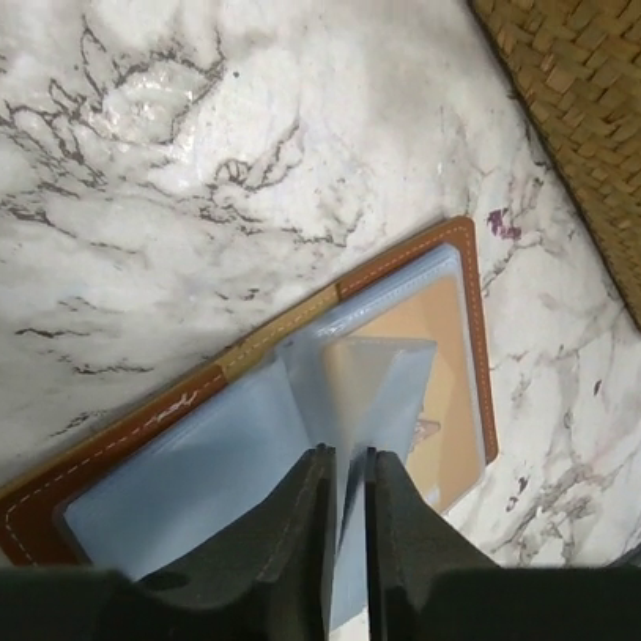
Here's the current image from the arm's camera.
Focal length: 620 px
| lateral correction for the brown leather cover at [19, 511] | left |
